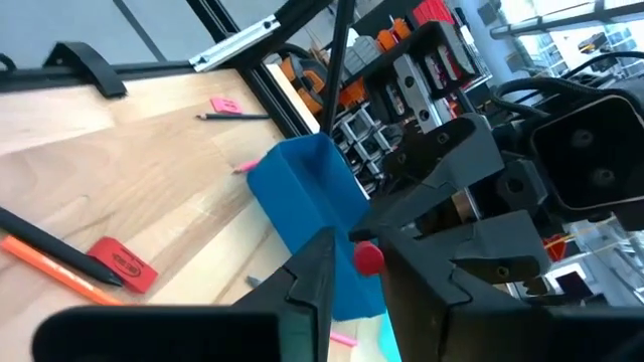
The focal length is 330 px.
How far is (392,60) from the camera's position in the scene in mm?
184

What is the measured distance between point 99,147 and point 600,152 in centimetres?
34.5

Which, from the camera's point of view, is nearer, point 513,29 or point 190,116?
point 190,116

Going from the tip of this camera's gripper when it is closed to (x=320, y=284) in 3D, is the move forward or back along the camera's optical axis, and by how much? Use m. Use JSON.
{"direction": "back", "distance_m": 0.043}

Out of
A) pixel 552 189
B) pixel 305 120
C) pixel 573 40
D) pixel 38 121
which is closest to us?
pixel 552 189

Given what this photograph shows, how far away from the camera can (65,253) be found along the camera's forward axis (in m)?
0.215

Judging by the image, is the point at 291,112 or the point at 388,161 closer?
the point at 388,161

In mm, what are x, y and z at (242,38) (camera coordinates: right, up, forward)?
(-124, 217, 487)

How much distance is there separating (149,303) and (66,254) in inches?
2.82

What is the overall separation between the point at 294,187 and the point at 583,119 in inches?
11.67

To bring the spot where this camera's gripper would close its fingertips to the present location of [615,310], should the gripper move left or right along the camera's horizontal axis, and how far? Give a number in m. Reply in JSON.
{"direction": "right", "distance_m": 0.021}

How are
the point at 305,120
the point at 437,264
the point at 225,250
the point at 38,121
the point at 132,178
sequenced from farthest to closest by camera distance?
the point at 305,120 → the point at 225,250 → the point at 132,178 → the point at 38,121 → the point at 437,264

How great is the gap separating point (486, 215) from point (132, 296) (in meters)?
0.247

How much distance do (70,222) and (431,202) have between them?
9.72 inches

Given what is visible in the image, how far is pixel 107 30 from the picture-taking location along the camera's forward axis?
1449 mm

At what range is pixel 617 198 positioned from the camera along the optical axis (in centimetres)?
14.1

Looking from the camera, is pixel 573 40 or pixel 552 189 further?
pixel 573 40

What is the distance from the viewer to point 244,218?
38.5 cm

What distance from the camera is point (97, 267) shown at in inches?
8.88

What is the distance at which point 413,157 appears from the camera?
16.8 cm

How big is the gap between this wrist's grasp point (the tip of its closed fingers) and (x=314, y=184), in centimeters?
46.7

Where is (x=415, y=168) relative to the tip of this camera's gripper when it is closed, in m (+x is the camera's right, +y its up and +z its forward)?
(0.036, 0.026, 0.059)

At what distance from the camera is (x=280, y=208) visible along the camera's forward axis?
414 mm

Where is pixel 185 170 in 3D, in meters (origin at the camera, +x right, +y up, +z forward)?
(-0.148, 0.014, 0.347)

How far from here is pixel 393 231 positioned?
0.325 feet

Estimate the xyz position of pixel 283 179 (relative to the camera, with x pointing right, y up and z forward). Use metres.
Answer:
(-0.050, 0.005, 0.400)

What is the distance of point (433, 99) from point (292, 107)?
0.463m
